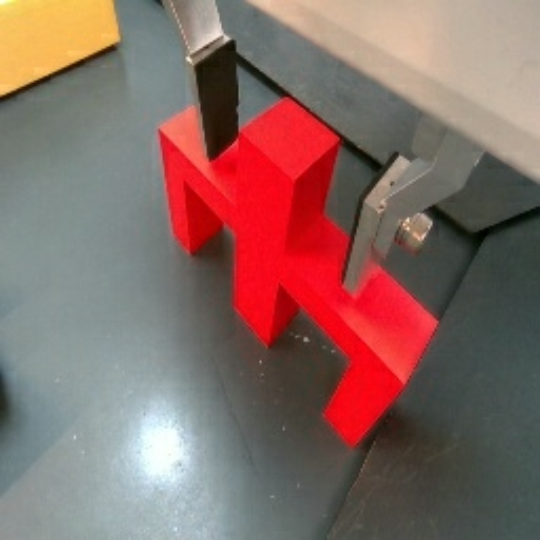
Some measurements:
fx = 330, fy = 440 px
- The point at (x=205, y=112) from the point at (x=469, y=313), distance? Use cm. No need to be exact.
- 18 cm
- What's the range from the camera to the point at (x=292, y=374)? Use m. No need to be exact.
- Around 0.19 m.
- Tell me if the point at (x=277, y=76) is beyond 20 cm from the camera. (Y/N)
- Y
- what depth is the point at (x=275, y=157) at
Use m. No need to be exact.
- I'd estimate 0.13 m.
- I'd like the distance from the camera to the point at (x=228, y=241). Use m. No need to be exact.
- Roughly 0.24 m from the viewpoint.
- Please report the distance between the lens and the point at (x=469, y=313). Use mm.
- The camera is 201 mm from the point at (x=469, y=313).
